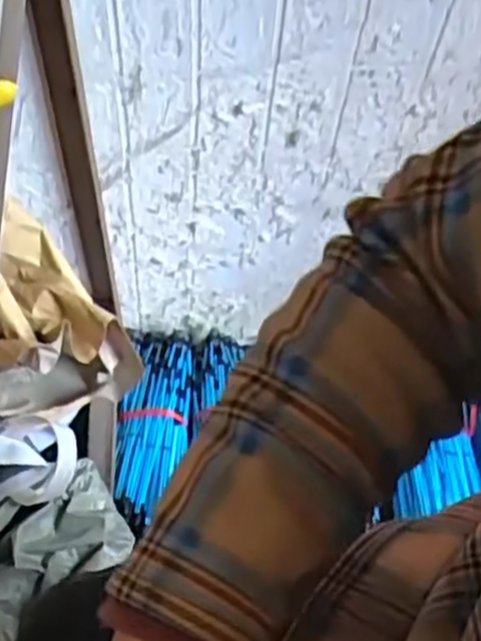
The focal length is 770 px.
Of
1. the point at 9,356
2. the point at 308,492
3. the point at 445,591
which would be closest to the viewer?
the point at 308,492

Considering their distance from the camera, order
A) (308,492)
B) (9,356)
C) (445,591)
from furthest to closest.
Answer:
1. (9,356)
2. (445,591)
3. (308,492)

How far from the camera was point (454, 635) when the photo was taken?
37.9 centimetres

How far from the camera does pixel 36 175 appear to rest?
3.041ft

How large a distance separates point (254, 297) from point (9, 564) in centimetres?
51.4

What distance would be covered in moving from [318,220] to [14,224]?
379 mm

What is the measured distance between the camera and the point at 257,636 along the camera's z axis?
0.818 feet

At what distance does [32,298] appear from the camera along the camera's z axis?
90.7 cm

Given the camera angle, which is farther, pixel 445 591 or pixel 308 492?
pixel 445 591

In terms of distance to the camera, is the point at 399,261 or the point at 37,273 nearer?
the point at 399,261

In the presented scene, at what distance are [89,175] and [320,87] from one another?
0.28 metres

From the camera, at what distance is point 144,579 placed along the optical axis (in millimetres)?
255

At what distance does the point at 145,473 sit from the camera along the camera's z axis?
1019mm

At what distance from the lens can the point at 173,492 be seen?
279mm

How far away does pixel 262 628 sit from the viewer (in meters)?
0.25

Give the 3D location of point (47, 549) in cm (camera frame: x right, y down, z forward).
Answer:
(-22.9, 27.1, 87.4)

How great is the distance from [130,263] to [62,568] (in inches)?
16.48

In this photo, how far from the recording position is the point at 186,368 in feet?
3.61

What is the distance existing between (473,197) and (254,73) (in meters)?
0.60

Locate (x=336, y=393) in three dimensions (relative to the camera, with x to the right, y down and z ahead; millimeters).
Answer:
(34, 27, 280)

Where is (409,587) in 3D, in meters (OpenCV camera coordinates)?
(0.099, 0.156, 0.438)

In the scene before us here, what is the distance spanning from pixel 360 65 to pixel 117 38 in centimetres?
23.9
